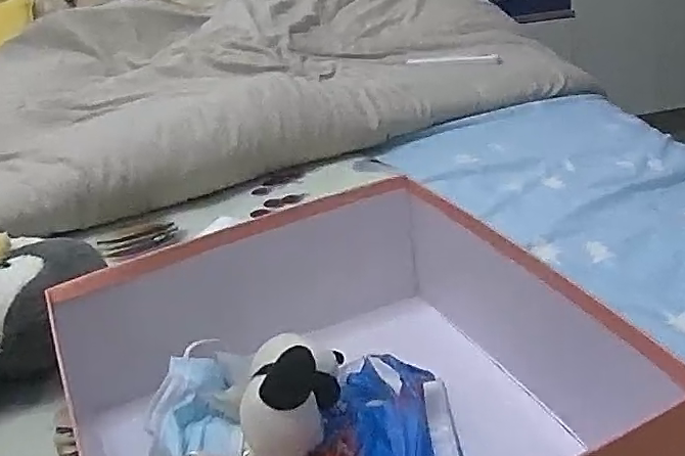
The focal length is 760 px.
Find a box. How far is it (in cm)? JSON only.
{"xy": [576, 418], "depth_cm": 48.3}
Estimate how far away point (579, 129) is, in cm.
92.9
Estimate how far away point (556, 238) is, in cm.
71.2
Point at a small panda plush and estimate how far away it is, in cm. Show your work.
Pixel: (291, 385)
Edges: (243, 392), (322, 417)
Apparent size = √((322 - 243)² + (417 - 392)²) = 83 px
Actual size ≈ 5.2 cm
Depth = focal length × actual size / apparent size = 760 × 5.2 / 83 = 47.6 cm
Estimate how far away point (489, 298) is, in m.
0.547
